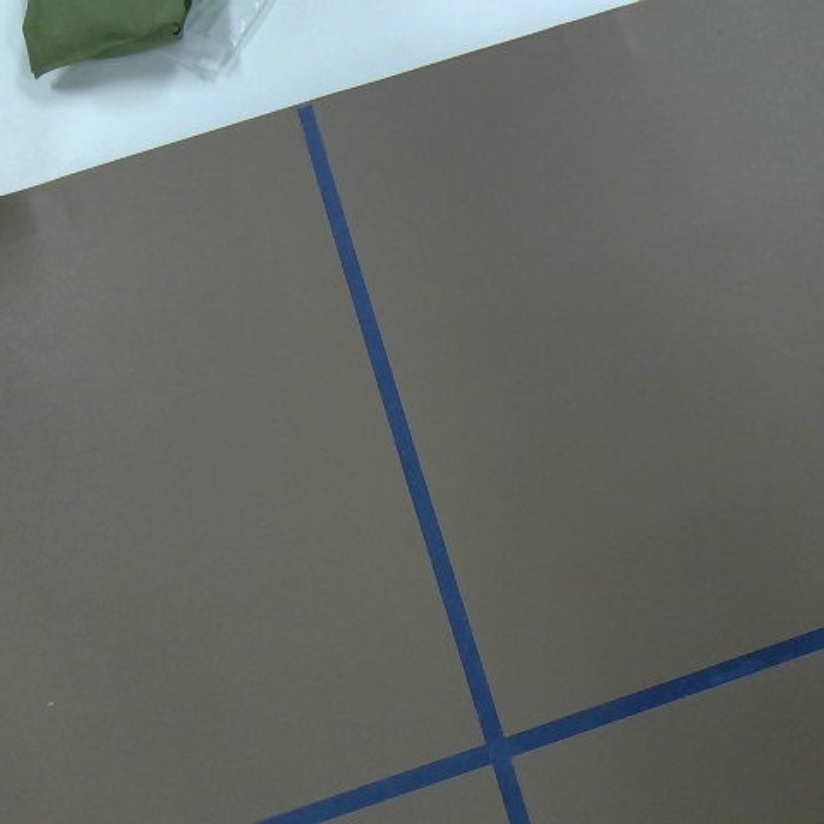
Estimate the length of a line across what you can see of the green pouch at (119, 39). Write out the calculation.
Actual size ≈ 11.3 cm
Edge pixels: (24, 39), (181, 39)
Size in the image = 181 - 24 = 157 px
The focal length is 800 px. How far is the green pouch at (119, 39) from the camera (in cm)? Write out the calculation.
Depth = focal length × actual size / size in the image = 800 × 11.3 / 157 = 57.6 cm
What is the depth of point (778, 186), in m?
0.480
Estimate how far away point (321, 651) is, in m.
0.424
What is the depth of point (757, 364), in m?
0.454
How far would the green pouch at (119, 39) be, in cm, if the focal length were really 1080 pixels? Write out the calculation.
Depth = focal length × actual size / size in the image = 1080 × 11.3 / 157 = 77.7 cm
